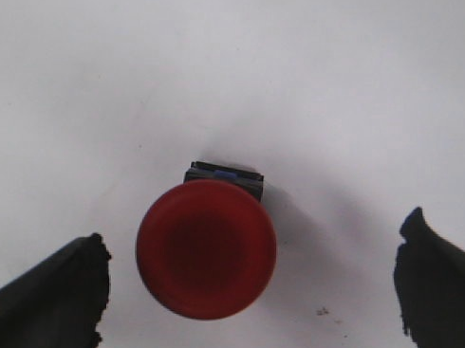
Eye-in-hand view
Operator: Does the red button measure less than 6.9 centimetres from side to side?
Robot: Yes.
